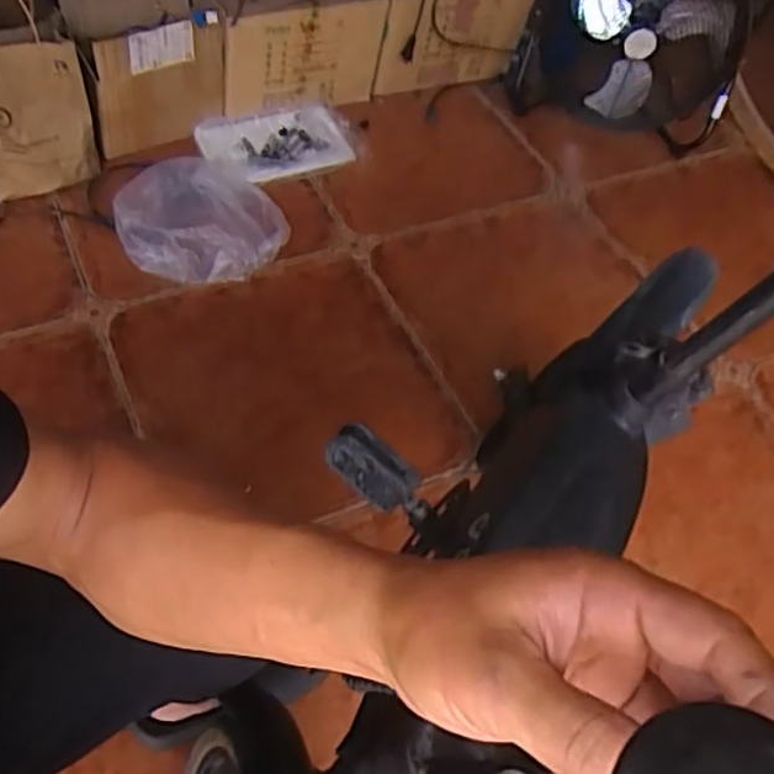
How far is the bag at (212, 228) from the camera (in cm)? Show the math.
Endpoints: (113, 220), (287, 221)
True span ≈ 31.2 cm
Span in pixels = √((287 − 113)² + (221 − 220)²) = 174 px
Focal length ≈ 760 px
Depth = focal length × true span ÷ span in pixels = 760 × 31.2 ÷ 174 = 136.3 cm
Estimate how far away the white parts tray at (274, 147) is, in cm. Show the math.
Endpoints: (201, 154), (350, 130)
True span ≈ 30.4 cm
Span in pixels = √((350 − 201)² + (154 − 130)²) = 151 px
Depth = focal length × true span ÷ span in pixels = 760 × 30.4 ÷ 151 = 153.0 cm
